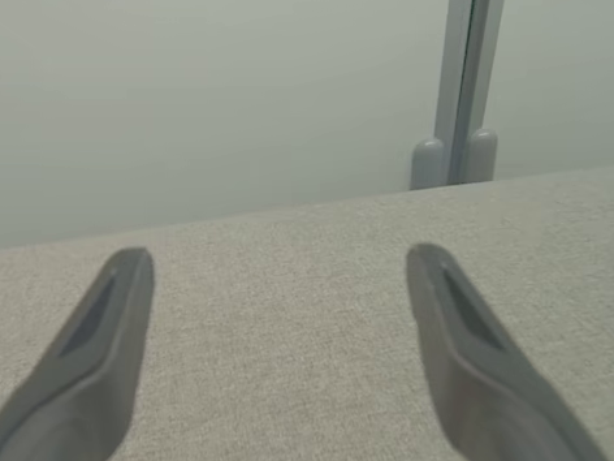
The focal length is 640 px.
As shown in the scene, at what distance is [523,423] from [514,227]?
31.3 centimetres

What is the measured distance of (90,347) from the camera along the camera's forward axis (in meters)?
0.08

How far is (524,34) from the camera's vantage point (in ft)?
2.45

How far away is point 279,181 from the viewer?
2.458 feet

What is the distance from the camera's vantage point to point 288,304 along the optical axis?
309mm

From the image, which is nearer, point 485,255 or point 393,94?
point 485,255

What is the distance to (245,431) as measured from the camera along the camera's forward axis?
9.40 inches

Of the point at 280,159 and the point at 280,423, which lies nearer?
the point at 280,423

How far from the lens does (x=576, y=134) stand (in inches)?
33.21

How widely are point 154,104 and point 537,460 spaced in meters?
0.64

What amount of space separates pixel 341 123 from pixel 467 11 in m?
0.19

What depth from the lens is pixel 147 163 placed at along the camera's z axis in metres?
0.69

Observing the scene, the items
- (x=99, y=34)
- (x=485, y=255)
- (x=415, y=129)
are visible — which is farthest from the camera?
(x=415, y=129)

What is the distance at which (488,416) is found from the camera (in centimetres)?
7.5

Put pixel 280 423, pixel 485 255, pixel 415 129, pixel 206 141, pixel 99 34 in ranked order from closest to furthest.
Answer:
1. pixel 280 423
2. pixel 485 255
3. pixel 99 34
4. pixel 206 141
5. pixel 415 129

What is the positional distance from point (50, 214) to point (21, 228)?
0.04 m

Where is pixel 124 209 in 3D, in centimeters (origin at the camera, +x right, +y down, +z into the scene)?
(-20.6, -2.4, 71.1)

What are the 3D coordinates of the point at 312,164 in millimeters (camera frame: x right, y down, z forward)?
(6, -78, 751)

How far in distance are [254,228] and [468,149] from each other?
0.50 meters

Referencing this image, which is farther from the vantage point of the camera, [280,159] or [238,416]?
[280,159]

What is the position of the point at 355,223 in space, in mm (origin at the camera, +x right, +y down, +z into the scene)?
(29, -4, 382)

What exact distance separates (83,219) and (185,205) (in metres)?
0.11

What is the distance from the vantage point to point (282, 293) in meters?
0.32
